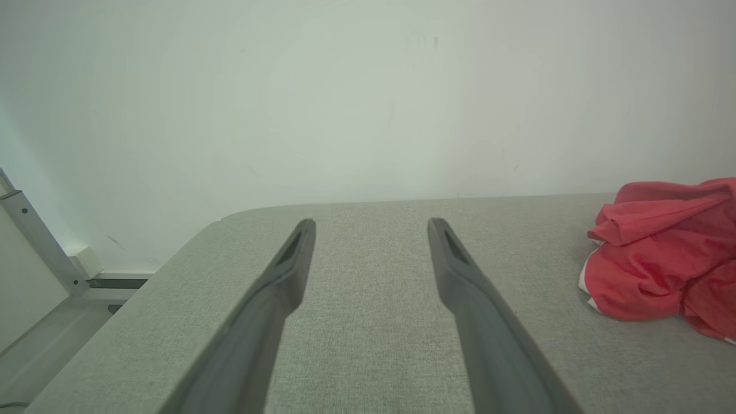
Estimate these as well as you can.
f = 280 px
### I'd like the distance from the camera to the garment at (667, 253). [centimeters] Number only.
21.6

### How far is the point at (490, 66) from me, looking through this camera (centimeters)? Number only.
51.0

### From the camera, how far is the point at (249, 90) (centimeters)? Number only.
55.2

